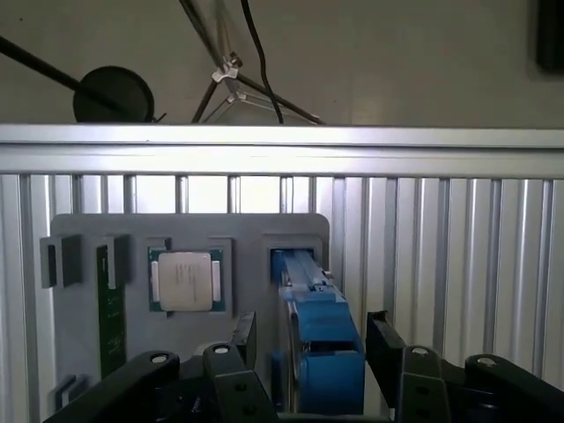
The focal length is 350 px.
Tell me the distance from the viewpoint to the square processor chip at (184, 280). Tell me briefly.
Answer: 9.6 inches or so.
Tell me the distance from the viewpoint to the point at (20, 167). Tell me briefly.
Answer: 10.2 inches or so.
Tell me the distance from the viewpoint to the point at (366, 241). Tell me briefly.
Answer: 10.5 inches or so.
